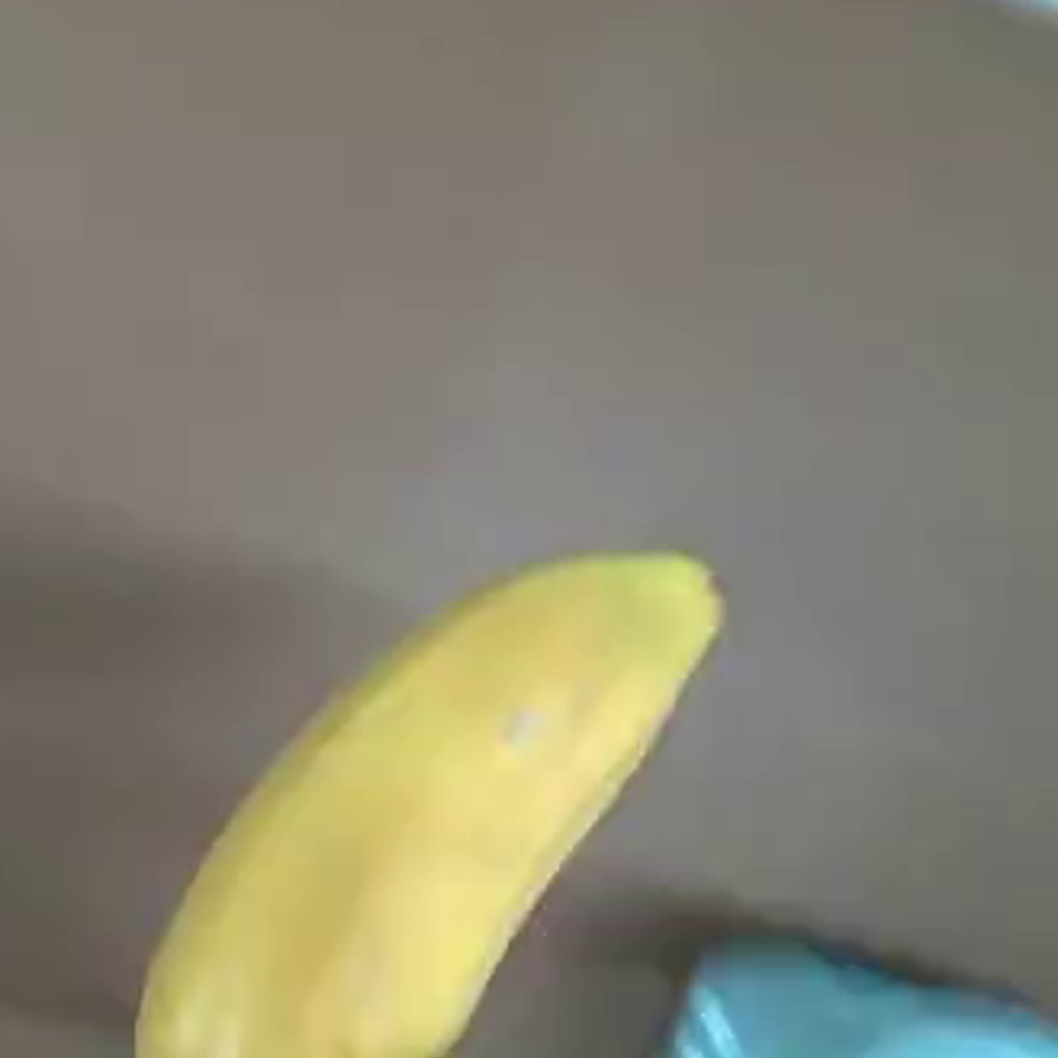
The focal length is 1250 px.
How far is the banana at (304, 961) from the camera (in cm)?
14.5
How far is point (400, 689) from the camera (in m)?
0.153
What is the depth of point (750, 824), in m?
0.440
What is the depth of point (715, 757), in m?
0.439
